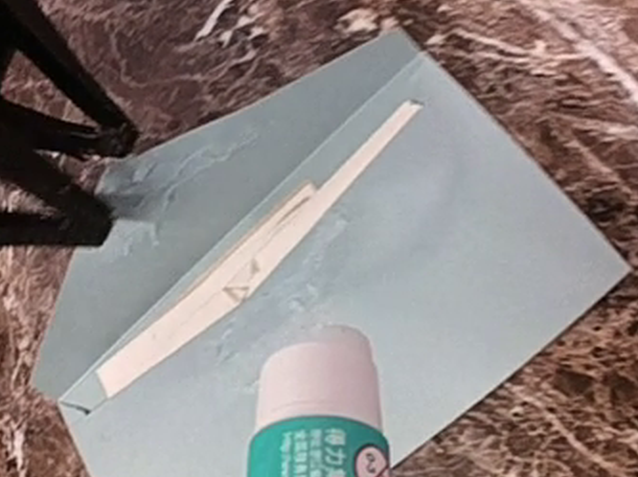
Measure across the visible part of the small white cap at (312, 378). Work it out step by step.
Real size: about 1.9 cm
Edges: (261, 378), (376, 378)
Apparent size = 376 - 261 = 115 px
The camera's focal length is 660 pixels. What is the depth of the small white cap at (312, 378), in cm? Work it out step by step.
Distance from the camera = focal length * real size / apparent size = 660 * 1.9 / 115 = 10.9 cm
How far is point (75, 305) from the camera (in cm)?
27.1
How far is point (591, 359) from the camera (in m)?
0.191
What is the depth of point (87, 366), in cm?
27.6
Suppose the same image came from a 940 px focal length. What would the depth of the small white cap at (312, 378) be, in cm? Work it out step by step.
Distance from the camera = focal length * real size / apparent size = 940 * 1.9 / 115 = 15.5 cm
